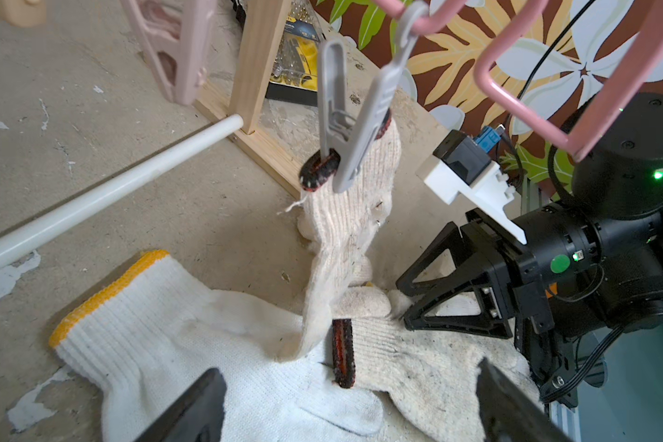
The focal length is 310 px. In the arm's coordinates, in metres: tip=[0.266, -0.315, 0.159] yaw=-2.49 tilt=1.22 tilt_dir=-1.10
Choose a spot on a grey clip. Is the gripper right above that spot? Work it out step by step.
Grey clip: pixel (347, 127)
Spot straight below the gripper: (251, 437)
Error right in the picture ~ -0.018 m, ignoring height (the point only appears right of the landing spot because of the viewpoint)
Error up in the picture ~ 0.078 m
Picture right, in the arm's axes = (cos(yaw), sin(yaw)) = (cos(-2.49), sin(-2.49)) = (-0.795, -0.606)
Picture up, in the arm's axes = (-sin(yaw), cos(yaw)) = (0.606, -0.795)
Move = error right * picture right + error up * picture up = -0.018 * (-0.795, -0.606) + 0.078 * (0.606, -0.795) = (0.062, -0.051) m
Target = tip + move = (0.266, -0.315) + (0.062, -0.051) = (0.328, -0.366) m
Distance to move = sqrt(0.062**2 + (-0.051)**2) = 0.080 m
Lined up (within 0.02 m)? 0.080 >= 0.02, so no
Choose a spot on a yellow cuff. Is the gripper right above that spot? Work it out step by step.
Yellow cuff: pixel (183, 320)
Spot straight below the gripper: (251, 437)
Error right in the picture ~ -0.057 m
Error up in the picture ~ 0.057 m
Picture right, in the arm's axes = (cos(yaw), sin(yaw)) = (cos(-2.49), sin(-2.49)) = (-0.795, -0.606)
Picture up, in the arm's axes = (-sin(yaw), cos(yaw)) = (0.606, -0.795)
Move = error right * picture right + error up * picture up = -0.057 * (-0.795, -0.606) + 0.057 * (0.606, -0.795) = (0.080, -0.011) m
Target = tip + move = (0.266, -0.315) + (0.080, -0.011) = (0.346, -0.326) m
Distance to move = sqrt(0.080**2 + (-0.011)**2) = 0.081 m
Lined up (within 0.02 m)? 0.081 >= 0.02, so no
